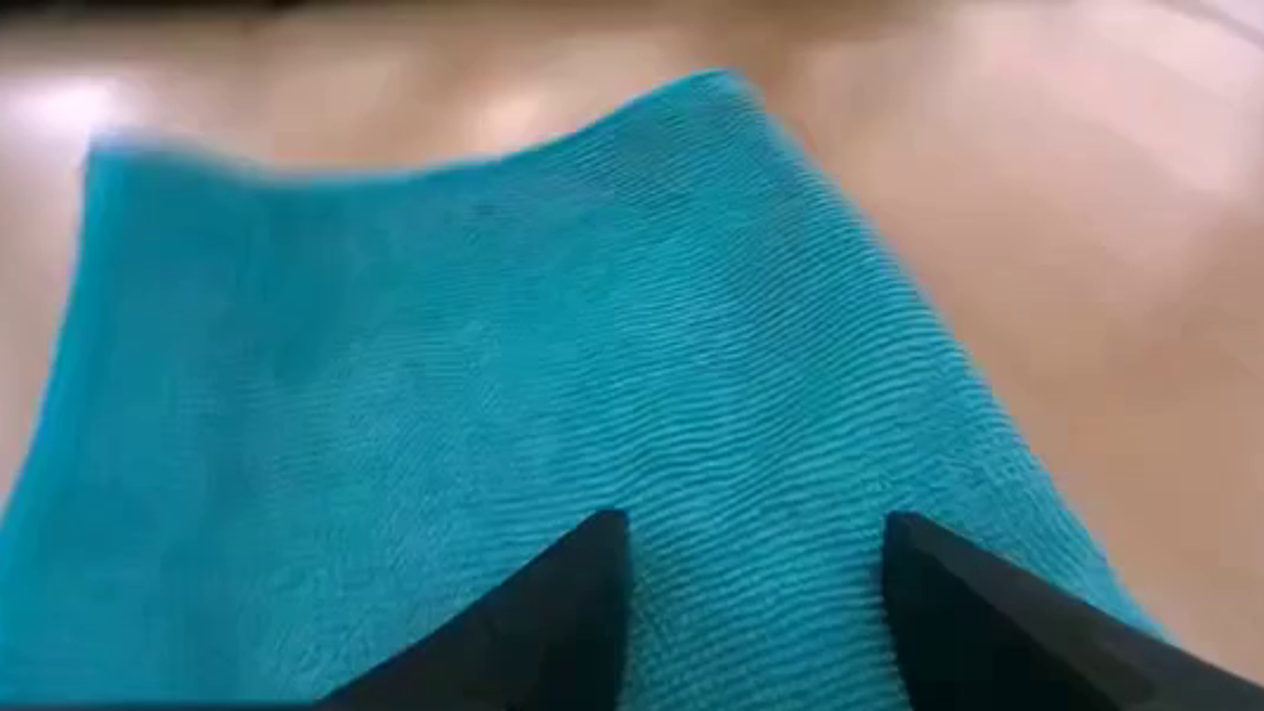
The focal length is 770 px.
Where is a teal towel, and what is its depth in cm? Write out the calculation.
Location: (402, 364)
Endpoints: (65, 326), (1102, 558)
Apparent size = √((1102 − 65)² + (558 − 326)²) = 1063 px
True size ≈ 18.3 cm
Distance from the camera = focal length × true size / apparent size = 770 × 18.3 / 1063 = 13.3 cm
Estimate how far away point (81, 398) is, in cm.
13.3
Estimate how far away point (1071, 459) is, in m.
0.129
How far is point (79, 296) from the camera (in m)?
0.147
